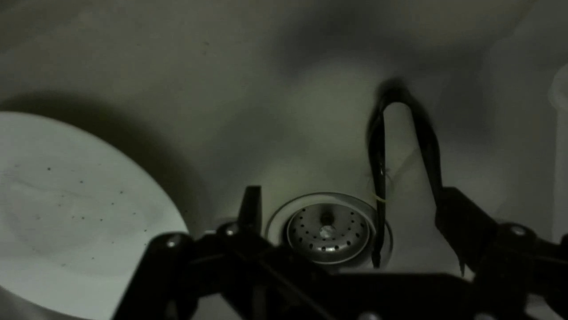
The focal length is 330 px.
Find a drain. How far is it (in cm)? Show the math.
Position in the image: (328, 232)
Endpoints: (287, 233), (370, 233)
Size in pixels = 370 - 287 = 83 px
True size ≈ 7.7 cm
Distance = focal length × true size / size in pixels = 330 × 7.7 / 83 = 30.6 cm
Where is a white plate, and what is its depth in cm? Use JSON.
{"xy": [87, 208], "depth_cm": 29.0}
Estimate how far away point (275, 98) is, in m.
0.233
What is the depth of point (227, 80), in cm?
23.0
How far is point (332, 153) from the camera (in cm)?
25.2
